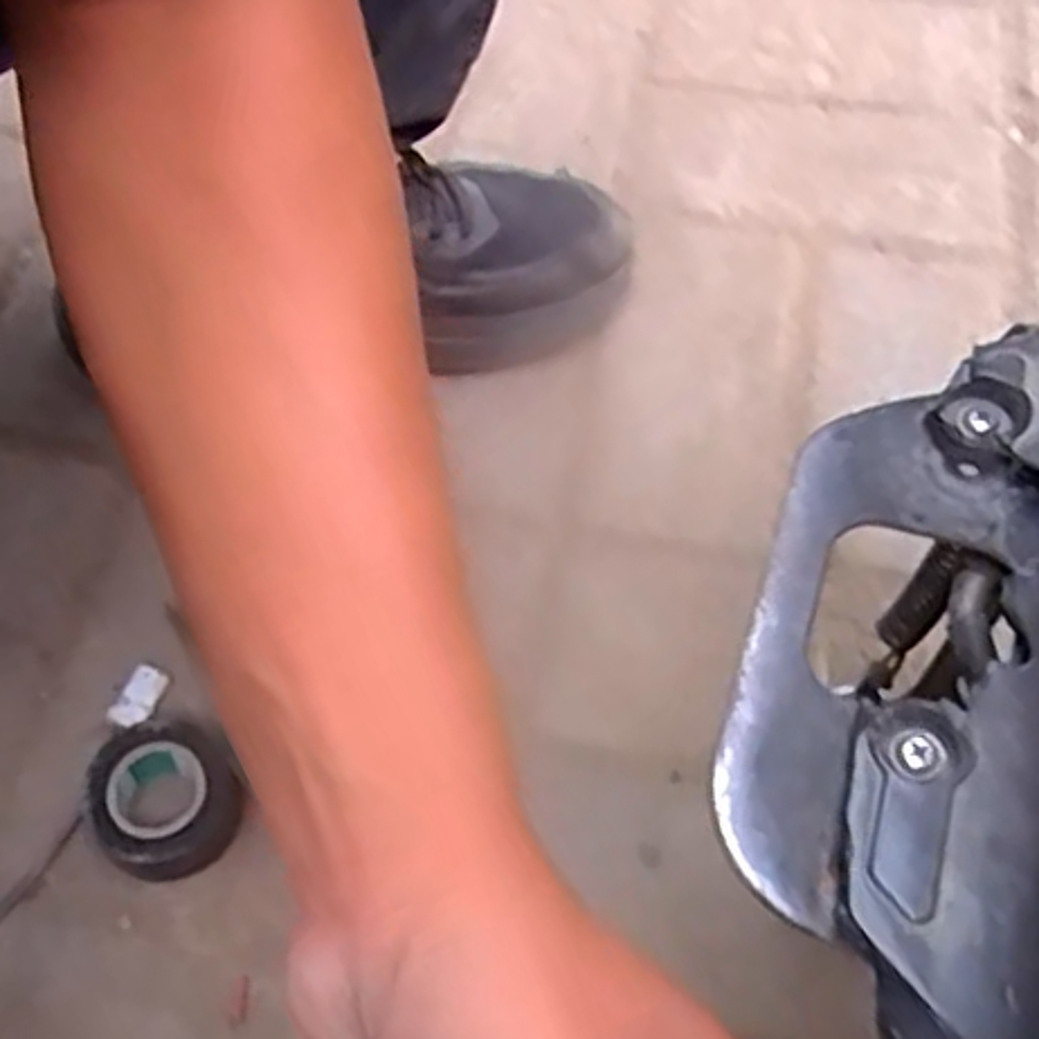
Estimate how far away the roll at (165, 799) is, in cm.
50.4
